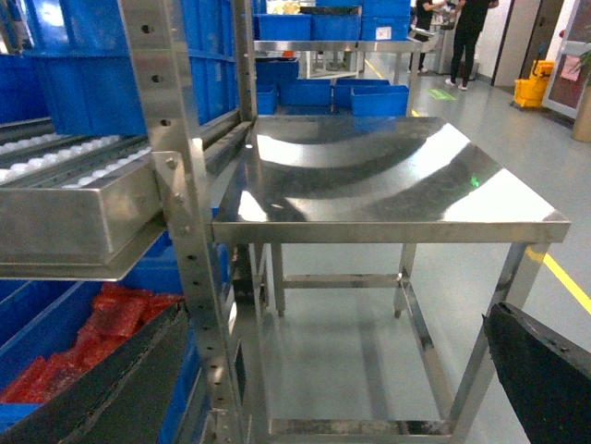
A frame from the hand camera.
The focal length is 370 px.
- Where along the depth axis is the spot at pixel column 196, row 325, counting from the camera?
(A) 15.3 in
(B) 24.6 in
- (B) 24.6 in
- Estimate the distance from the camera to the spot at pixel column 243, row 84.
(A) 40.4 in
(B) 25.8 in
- (A) 40.4 in
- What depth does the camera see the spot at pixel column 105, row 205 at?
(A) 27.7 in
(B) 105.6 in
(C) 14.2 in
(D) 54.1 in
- (C) 14.2 in
